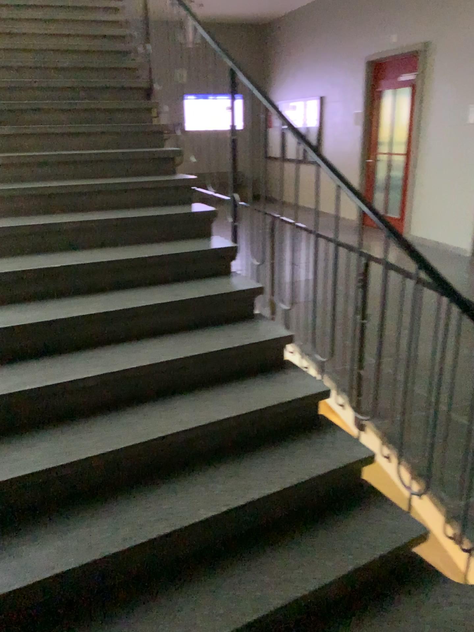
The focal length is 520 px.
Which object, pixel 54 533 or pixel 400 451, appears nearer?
pixel 54 533

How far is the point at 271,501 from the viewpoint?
1.91 metres

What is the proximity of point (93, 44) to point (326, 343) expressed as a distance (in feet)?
10.6

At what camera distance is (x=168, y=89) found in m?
3.54

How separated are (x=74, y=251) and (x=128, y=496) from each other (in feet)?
4.50

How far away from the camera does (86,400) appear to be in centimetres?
211

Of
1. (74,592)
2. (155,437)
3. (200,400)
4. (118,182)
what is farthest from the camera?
(118,182)

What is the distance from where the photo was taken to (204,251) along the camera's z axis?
2836 mm

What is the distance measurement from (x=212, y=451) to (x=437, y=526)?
978 mm

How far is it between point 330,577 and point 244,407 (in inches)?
27.4

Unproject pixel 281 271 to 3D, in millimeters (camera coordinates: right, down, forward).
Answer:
(325, -268, 3729)

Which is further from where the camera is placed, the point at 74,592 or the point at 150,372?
the point at 150,372

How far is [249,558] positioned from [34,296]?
1.54m

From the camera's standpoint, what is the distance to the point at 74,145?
135 inches

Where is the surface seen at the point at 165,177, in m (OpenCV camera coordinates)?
(-0.45, -0.84, 3.33)

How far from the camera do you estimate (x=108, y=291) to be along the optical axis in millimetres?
2621

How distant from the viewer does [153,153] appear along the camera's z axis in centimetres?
360

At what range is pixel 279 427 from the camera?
223 cm

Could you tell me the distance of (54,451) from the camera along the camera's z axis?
1833 millimetres

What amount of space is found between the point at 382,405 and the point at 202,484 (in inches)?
47.6

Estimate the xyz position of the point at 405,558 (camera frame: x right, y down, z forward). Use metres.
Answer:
(0.61, 0.90, 1.89)

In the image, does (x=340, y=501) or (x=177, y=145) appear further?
(x=177, y=145)

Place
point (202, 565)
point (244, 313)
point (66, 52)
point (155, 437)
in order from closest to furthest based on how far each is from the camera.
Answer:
point (202, 565)
point (155, 437)
point (244, 313)
point (66, 52)
